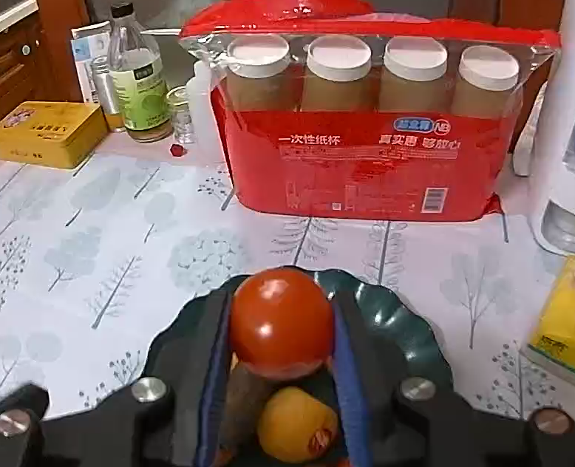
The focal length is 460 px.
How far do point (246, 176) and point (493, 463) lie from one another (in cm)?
40.7

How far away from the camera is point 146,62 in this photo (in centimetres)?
53.5

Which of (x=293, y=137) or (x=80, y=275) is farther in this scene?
(x=80, y=275)

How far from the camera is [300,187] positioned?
450 millimetres

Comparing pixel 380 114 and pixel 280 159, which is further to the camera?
pixel 280 159

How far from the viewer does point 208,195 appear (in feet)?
1.72

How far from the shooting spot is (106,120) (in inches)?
24.71

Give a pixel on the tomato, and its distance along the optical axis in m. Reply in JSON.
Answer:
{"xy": [281, 321], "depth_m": 0.108}

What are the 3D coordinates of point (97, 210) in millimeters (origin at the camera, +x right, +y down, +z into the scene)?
(-231, -24, 514)

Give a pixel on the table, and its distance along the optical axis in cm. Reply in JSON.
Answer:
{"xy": [43, 266], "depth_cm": 45.4}

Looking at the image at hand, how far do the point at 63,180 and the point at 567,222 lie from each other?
61.6 centimetres

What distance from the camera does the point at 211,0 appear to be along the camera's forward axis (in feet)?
1.85

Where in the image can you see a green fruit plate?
[396, 326]

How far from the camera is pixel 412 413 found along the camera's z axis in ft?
0.25

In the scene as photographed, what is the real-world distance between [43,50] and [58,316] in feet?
4.84

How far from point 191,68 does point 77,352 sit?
369 mm

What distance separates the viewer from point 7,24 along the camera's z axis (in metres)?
1.23

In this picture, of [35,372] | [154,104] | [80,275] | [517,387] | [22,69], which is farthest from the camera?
[22,69]

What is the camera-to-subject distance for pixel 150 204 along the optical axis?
0.52 meters

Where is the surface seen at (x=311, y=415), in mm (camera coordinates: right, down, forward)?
(16, 121, 282)
